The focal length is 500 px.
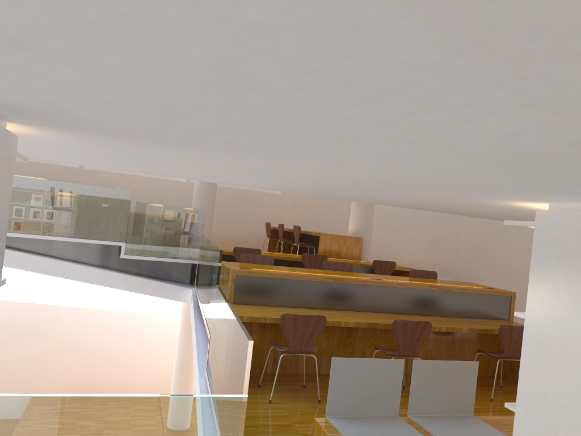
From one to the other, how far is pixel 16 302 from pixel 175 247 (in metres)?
4.84

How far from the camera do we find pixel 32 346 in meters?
10.3

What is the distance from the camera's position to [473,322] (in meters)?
5.09

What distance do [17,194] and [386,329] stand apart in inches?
199

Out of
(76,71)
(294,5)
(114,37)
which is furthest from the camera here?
(76,71)

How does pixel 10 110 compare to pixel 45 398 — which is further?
pixel 45 398

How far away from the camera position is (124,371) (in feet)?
35.5

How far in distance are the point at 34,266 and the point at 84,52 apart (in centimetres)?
697

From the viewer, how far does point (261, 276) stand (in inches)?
183

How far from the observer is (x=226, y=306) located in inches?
143

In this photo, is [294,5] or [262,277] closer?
[294,5]

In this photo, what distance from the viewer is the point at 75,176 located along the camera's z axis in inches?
411

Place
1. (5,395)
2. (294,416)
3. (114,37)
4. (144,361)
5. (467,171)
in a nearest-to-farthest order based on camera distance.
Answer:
(114,37), (467,171), (5,395), (294,416), (144,361)

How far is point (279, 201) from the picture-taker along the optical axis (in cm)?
1178

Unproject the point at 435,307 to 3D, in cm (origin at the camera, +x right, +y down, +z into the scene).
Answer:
(151, 93, 522)

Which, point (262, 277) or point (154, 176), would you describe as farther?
point (154, 176)

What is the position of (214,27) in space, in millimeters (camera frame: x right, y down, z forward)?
(-71, -177, 468)

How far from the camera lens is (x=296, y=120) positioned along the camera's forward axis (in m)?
0.84

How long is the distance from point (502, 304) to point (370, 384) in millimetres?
3208

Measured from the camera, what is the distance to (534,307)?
1735 mm

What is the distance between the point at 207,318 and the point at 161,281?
109 inches

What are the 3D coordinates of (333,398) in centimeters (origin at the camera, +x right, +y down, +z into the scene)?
(24, 101, 280)

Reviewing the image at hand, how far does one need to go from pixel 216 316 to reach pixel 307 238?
685cm
